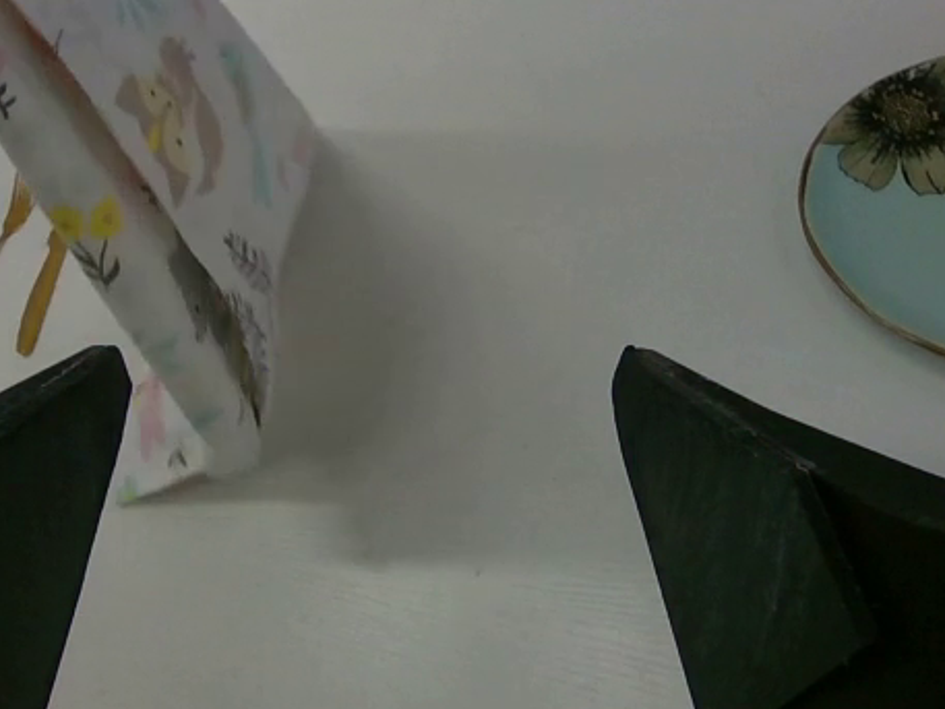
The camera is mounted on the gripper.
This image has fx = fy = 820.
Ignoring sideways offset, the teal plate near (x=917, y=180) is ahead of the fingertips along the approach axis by 22.5 centimeters.
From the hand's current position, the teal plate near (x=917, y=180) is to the right.
